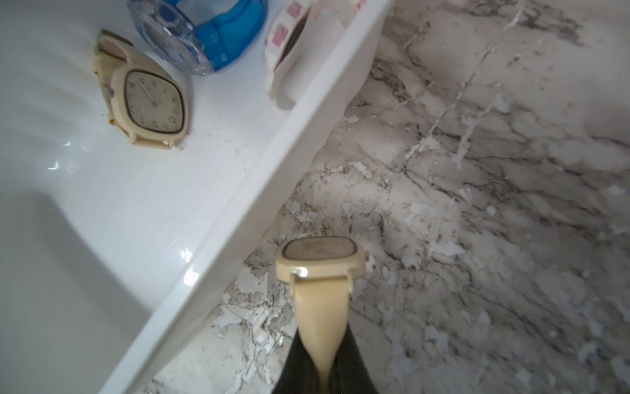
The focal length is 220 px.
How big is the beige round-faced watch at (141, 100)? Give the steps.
Physical size ≈ 6.9 cm
Edge pixels: (96, 56), (180, 138)
Size in pixels = √((180 - 96)² + (138 - 56)²) = 117 px
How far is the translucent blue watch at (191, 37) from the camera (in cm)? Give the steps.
Physical size ≈ 5.9 cm
Edge pixels: (142, 37), (255, 37)
Size in pixels = 255 - 142 = 113 px
Distance = focal length · physical size / size in pixels = 220 · 5.9 / 113 = 11.5 cm
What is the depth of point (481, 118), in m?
0.116
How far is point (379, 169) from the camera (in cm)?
11.8
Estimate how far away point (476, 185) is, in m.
0.112
